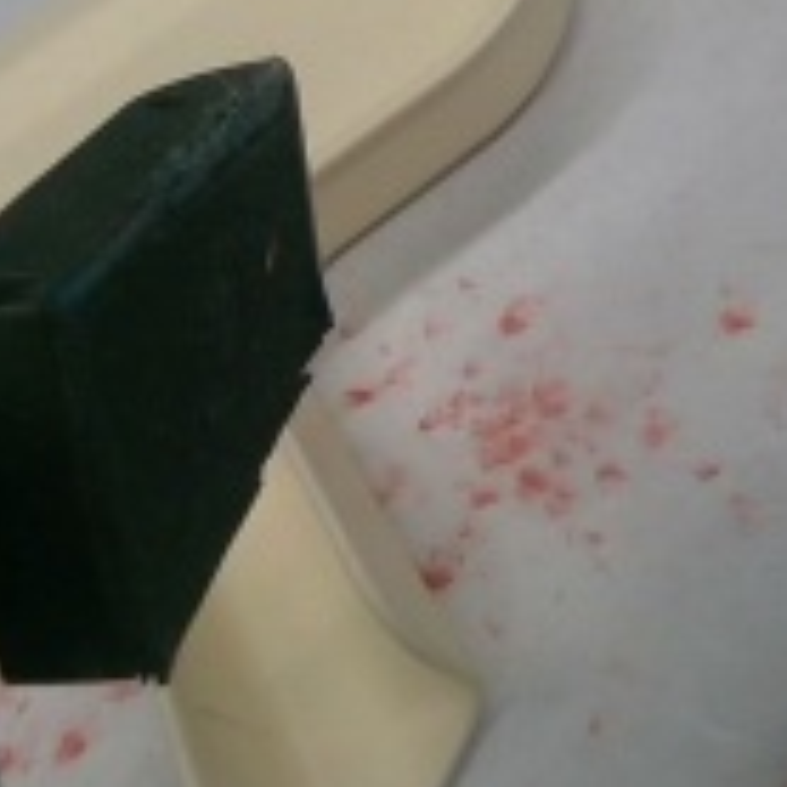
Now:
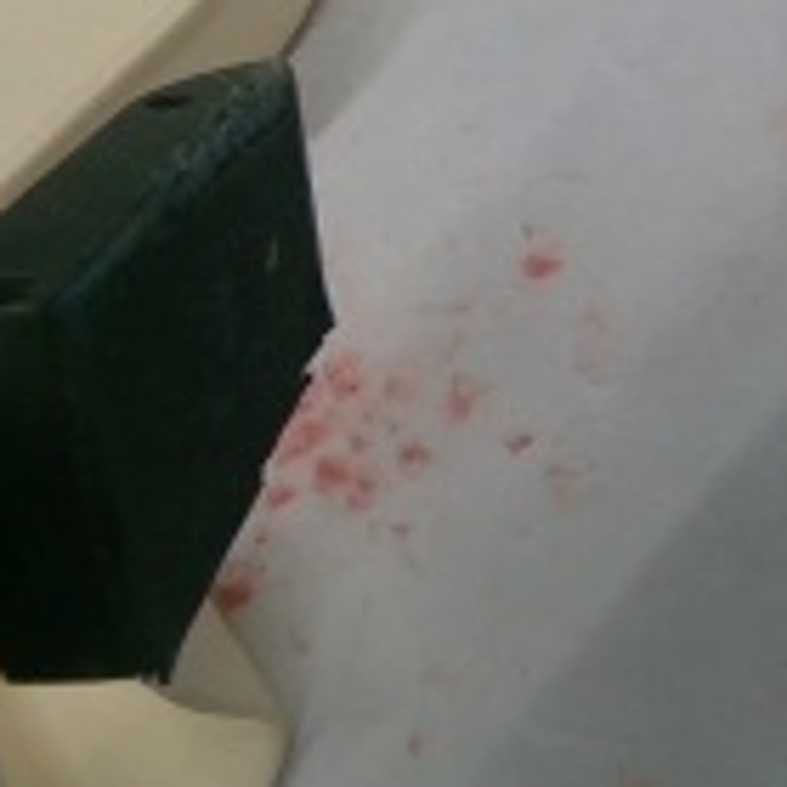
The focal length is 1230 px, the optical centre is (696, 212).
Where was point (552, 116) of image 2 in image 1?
[753, 195]
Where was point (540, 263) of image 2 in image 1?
[735, 320]
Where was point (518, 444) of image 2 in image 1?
[705, 473]
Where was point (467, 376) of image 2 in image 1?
[663, 410]
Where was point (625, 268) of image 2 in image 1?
out of view
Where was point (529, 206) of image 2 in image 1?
[728, 270]
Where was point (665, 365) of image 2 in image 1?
out of view
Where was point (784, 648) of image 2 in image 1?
out of view
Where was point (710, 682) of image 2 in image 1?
out of view
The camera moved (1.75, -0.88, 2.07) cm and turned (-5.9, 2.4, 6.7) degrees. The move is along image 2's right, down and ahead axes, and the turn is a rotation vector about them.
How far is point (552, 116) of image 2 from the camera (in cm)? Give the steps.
Same point in image 1: (753, 195)
Lens distortion: small
Without the rotation = (753, 195) rotated by (5.9, -2.4, -6.7) degrees = (692, 64)
Disparity in x = 692 - 552 = 140 px
Pixels from centre = 692 - 696 = -4 px
Depth = (focal length * move right - pixels from centre * move ahead) / disparity = (1230 * 1.75 - (-4) * 2.07) / 140 = (2152.5 - (-8.28)) / 140 = 2160.78 / 140 = 15.4 cm
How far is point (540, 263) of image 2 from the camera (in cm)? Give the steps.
Same point in image 1: (735, 320)
Lens distortion: small
Without the rotation = (735, 320) rotated by (5.9, -2.4, -6.7) degrees = (688, 191)
Disparity in x = 688 - 540 = 148 px
Pixels from centre = 688 - 696 = -8 px
Depth = (focal length * move right - pixels from centre * move ahead) / disparity = (1230 * 1.75 - (-8) * 2.07) / 148 = (2152.5 - (-16.56)) / 148 = 2169.06 / 148 = 14.7 cm
